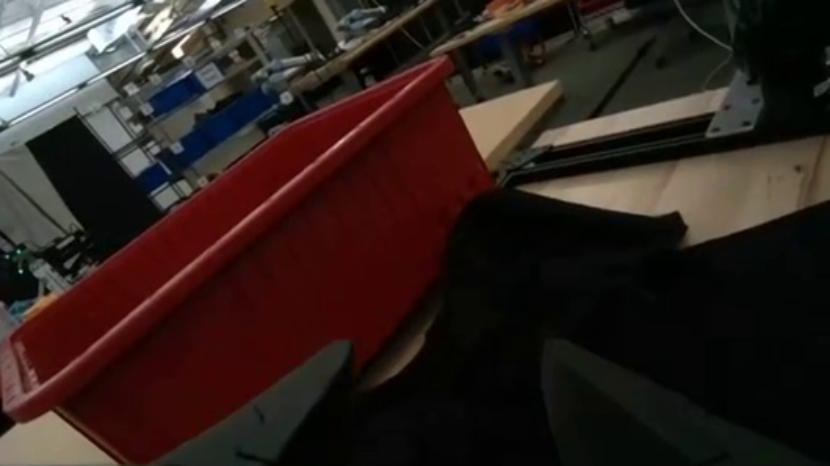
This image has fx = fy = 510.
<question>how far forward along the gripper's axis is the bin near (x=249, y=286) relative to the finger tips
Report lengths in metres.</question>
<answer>0.331 m</answer>
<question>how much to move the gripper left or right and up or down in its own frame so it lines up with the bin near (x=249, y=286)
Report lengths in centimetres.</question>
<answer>left: 15.4 cm / down: 11.1 cm</answer>
